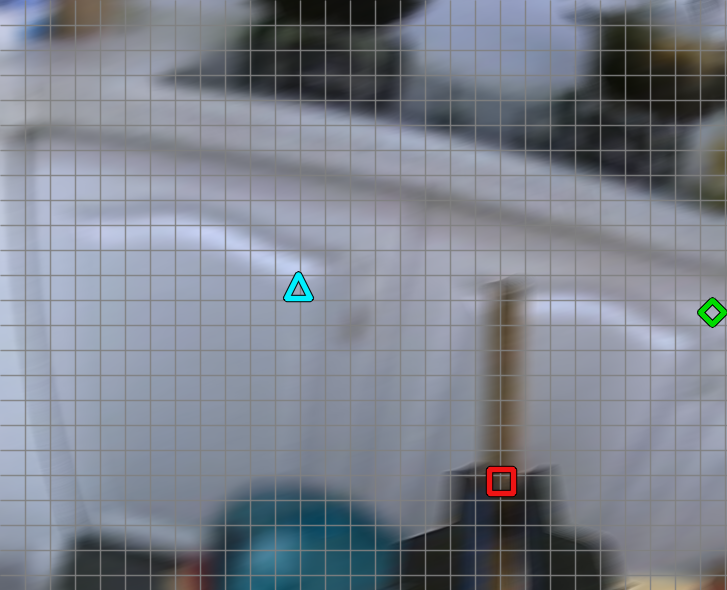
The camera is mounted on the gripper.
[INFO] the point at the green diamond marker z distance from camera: 625 millimeters
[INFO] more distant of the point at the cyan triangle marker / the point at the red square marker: The point at the cyan triangle marker
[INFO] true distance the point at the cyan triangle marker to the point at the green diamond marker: 485 millimeters
